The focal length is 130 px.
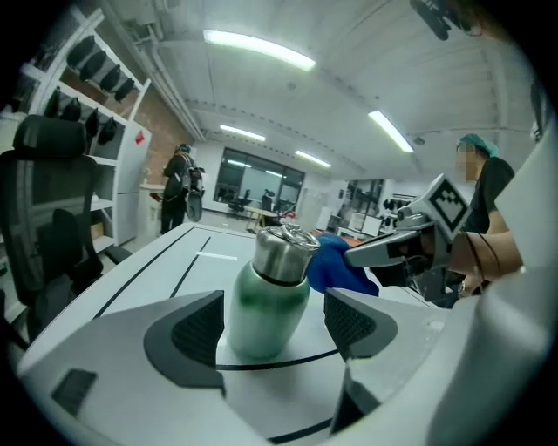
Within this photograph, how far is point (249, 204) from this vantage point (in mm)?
4681

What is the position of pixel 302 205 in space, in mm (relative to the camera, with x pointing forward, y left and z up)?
(5156, -996, 780)

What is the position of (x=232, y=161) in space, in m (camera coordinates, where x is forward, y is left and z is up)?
(4.481, 1.687, 2.348)

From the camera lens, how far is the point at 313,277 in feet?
0.594

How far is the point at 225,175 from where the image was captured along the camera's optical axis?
14.863 ft

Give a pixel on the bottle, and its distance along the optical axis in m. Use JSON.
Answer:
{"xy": [266, 291], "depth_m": 0.095}

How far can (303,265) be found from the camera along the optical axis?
0.102 metres

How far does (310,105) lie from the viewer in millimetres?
1940

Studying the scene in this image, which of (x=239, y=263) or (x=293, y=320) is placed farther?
(x=239, y=263)

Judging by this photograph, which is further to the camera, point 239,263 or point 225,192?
point 225,192

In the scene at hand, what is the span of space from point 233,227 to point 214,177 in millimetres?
2258

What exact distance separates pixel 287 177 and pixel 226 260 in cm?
523.1

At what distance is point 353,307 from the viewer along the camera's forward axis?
59 millimetres

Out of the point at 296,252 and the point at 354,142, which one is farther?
the point at 354,142

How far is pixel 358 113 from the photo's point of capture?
169.7 cm

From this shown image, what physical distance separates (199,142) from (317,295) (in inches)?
221.15

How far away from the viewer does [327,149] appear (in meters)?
3.434

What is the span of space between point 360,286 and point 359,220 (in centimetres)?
310.5
